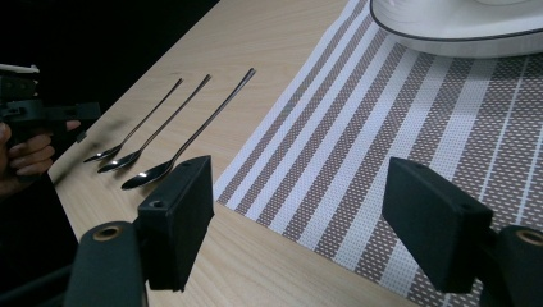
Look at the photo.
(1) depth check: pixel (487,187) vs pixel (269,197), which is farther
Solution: pixel (269,197)
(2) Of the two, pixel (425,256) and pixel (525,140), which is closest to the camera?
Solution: pixel (425,256)
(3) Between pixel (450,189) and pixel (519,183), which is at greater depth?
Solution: pixel (519,183)
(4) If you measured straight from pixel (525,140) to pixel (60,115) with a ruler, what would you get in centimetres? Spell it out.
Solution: fifty-three centimetres
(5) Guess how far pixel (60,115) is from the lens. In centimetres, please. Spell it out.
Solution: forty-two centimetres
